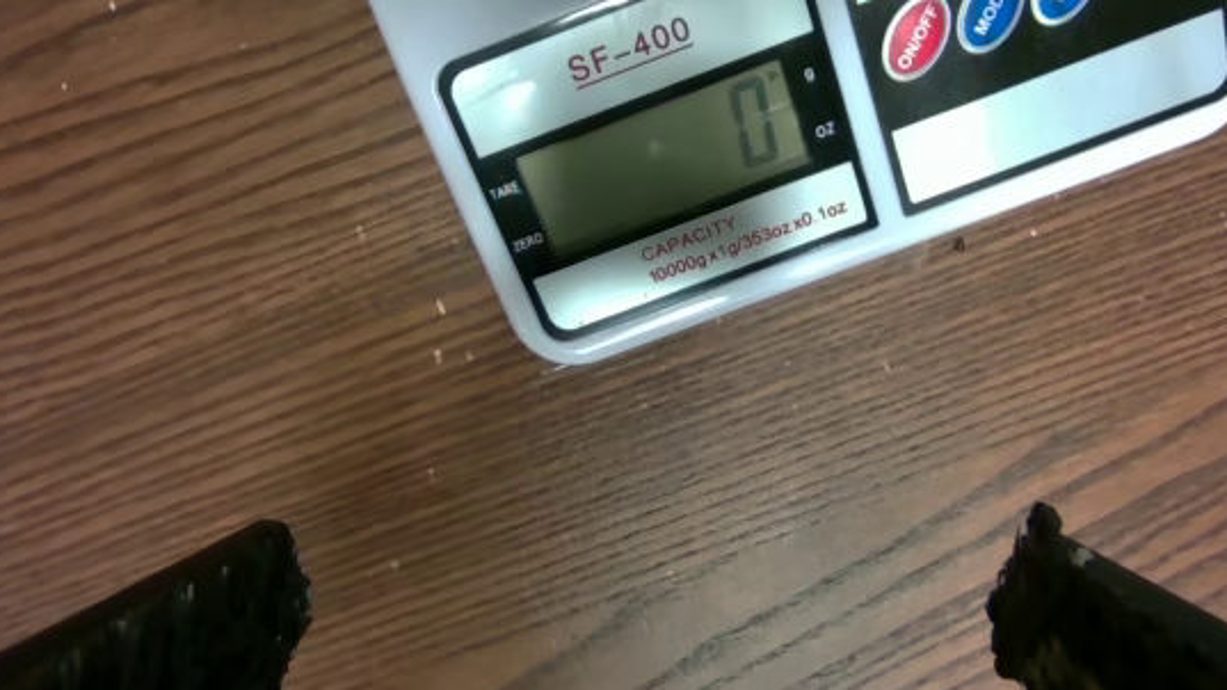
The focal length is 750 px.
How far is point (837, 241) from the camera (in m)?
0.145
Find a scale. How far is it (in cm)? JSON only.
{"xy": [688, 142], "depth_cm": 13.8}
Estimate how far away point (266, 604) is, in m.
0.087
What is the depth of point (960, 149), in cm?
14.2
